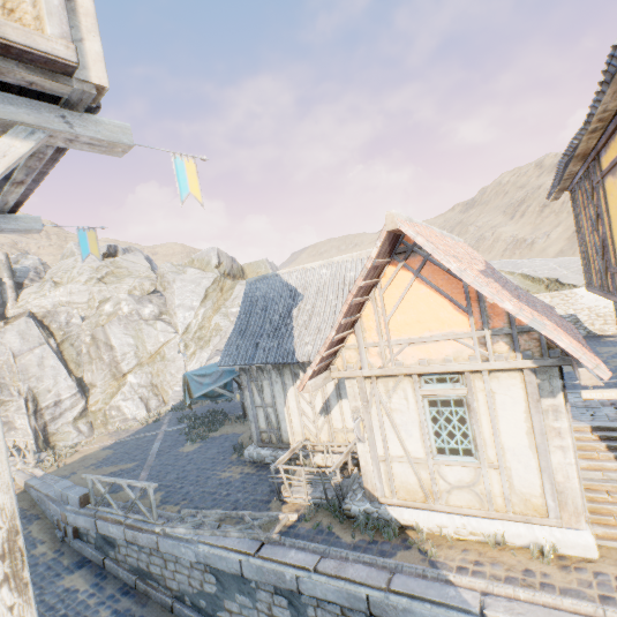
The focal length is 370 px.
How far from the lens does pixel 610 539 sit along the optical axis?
6648 mm

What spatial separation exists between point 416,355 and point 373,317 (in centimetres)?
116

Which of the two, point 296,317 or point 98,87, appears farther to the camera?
point 296,317

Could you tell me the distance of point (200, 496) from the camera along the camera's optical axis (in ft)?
35.8

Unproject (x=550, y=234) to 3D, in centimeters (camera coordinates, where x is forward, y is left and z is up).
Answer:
(7440, -4800, 1471)

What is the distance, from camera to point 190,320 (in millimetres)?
33906

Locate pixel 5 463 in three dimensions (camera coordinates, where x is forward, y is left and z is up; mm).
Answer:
(2238, 1873, -952)

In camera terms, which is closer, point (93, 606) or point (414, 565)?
point (414, 565)

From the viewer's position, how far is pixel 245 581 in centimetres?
796

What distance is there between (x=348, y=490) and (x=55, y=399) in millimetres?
31466

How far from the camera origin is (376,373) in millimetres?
7807

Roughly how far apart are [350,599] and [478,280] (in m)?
5.94

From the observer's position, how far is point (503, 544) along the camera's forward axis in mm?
7020

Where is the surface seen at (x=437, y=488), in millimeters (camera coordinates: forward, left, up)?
(7697, -2648, -3699)

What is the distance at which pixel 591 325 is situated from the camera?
2293 cm

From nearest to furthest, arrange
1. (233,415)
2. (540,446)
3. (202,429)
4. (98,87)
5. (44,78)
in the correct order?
(44,78), (98,87), (540,446), (202,429), (233,415)

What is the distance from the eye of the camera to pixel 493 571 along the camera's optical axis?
6.45 m

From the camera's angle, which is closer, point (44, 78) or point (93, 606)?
point (44, 78)

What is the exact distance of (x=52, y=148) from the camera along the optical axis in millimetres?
3254

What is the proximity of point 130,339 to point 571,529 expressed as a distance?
111 feet

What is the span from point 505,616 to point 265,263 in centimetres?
3881

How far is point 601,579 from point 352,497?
14.9 ft

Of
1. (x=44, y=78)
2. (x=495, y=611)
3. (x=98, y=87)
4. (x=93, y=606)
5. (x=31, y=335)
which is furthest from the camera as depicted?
(x=31, y=335)
